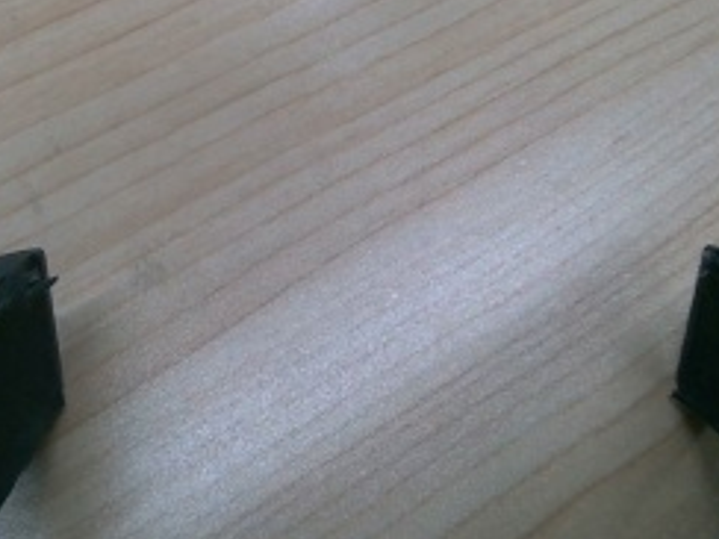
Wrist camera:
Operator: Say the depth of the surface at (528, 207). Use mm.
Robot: Roughly 113 mm.
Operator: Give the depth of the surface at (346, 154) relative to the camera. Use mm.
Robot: Around 115 mm.
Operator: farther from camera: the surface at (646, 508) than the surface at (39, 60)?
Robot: No
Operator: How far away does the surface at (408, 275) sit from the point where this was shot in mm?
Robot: It's roughly 107 mm from the lens.
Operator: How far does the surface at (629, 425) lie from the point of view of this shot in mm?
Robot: 99 mm from the camera.
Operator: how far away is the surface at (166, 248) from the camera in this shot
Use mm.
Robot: The surface at (166, 248) sits about 105 mm away.
